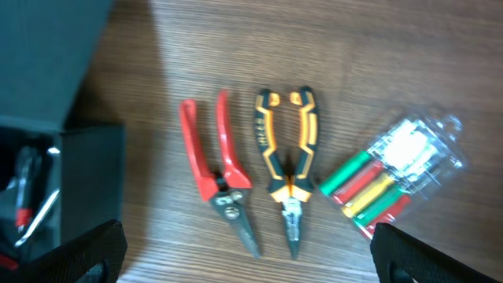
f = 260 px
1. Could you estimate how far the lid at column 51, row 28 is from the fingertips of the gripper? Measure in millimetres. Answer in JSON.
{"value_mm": 229}
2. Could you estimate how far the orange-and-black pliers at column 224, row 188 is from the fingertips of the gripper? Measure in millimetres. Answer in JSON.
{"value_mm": 154}
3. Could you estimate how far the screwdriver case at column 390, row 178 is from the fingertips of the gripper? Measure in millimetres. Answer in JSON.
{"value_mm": 185}
